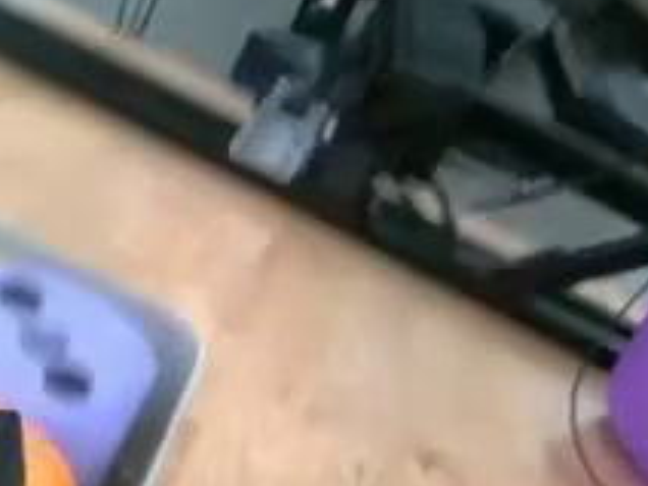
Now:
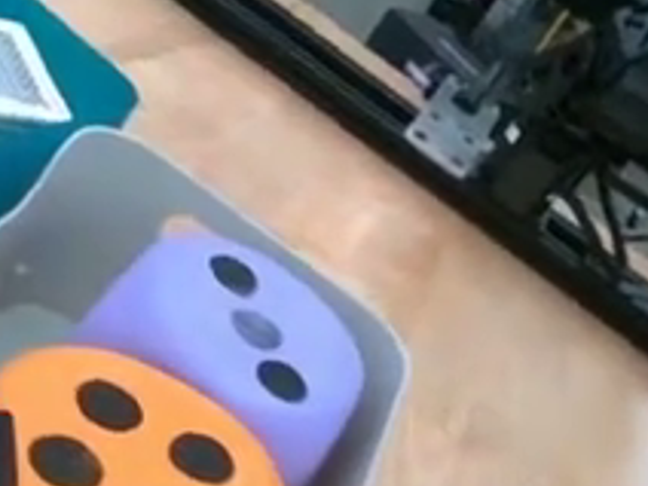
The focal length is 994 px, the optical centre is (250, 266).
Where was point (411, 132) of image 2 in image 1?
[235, 144]
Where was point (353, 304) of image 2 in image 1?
[148, 305]
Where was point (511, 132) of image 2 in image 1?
[329, 127]
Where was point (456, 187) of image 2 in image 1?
[286, 188]
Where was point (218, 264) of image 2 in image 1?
[5, 287]
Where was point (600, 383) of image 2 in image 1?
[448, 345]
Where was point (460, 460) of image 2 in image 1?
[305, 434]
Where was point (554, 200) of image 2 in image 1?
[380, 184]
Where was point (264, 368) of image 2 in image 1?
[51, 374]
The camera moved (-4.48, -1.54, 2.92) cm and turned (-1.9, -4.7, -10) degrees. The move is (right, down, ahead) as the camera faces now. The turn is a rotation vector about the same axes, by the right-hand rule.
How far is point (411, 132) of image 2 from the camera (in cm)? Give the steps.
Match in image 1: (235, 144)
Lens distortion: small
With the camera's turn undone = (235, 144) rotated by (1.9, 4.7, 10) degrees = (341, 116)
Disparity in x = 341 − 411 = -70 px
Pixels from centre = 341 − 250 = 91 px
Depth = (focal length × move right − pixels from centre × move ahead) / disparity = (994 × (-4.48) − 91 × 2.92) / (-70) = (-4453.12 − 265.72) / (-70) = -4718.84 / (-70) = 67.4 cm
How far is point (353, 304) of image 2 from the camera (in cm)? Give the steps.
Match in image 1: (148, 305)
Lens distortion: small
With the camera's turn undone = (148, 305) rotated by (1.9, 4.7, 10) degrees = (227, 261)
Disparity in x = 227 − 353 = -126 px
Pixels from centre = 227 − 250 = -23 px
Depth = (focal length × move right − pixels from centre × move ahead) / disparity = (994 × (-4.48) − (-23) × 2.92) / (-126) = (-4453.12 − (-67.16)) / (-126) = -4385.96 / (-126) = 34.8 cm
